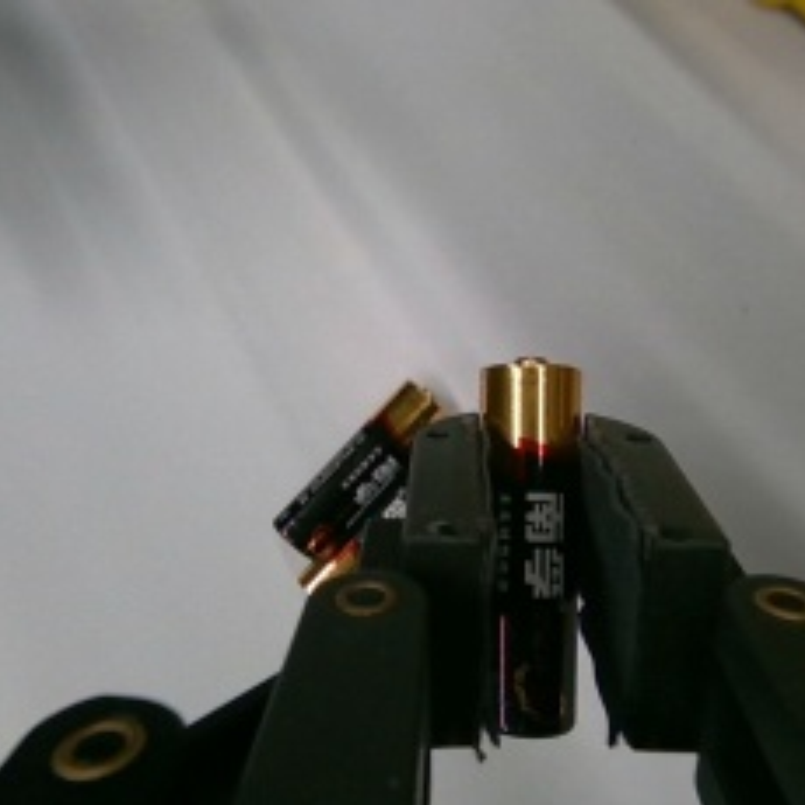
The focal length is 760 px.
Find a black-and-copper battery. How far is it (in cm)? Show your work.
Position in the image: (530, 390)
Opposite edges: (529, 358), (545, 732)
Span in pixels = √((545 - 529)² + (732 - 358)²) = 374 px
Real span ≈ 4.8 cm
Distance = focal length × real span / span in pixels = 760 × 4.8 / 374 = 9.8 cm
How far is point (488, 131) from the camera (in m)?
0.224
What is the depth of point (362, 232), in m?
0.222
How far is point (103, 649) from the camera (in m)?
0.198
